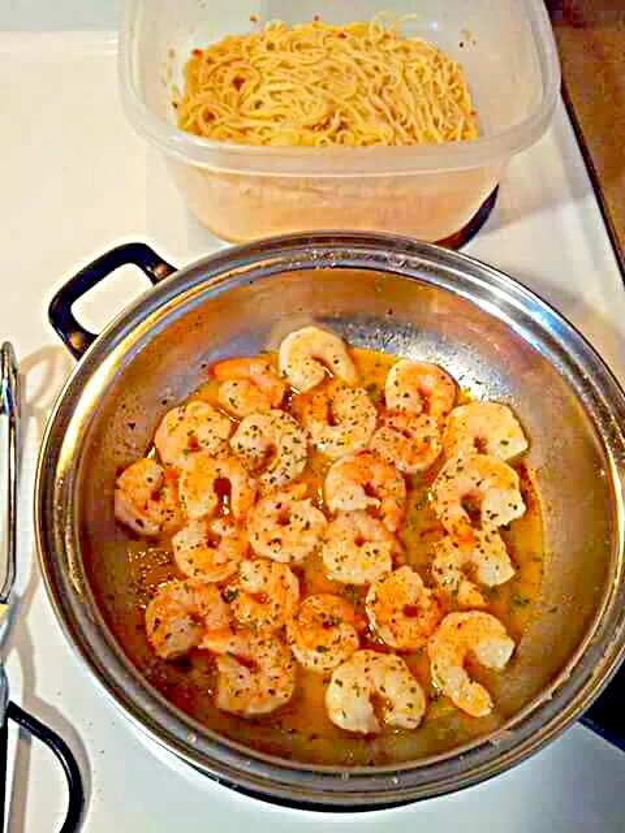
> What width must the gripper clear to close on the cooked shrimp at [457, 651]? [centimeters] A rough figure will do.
roughly 4 centimeters
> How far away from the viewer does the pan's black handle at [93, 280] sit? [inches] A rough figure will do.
roughly 30 inches
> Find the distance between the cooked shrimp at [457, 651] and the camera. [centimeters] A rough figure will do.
roughly 70 centimeters
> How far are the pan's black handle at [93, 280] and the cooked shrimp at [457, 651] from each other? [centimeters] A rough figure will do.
roughly 28 centimeters
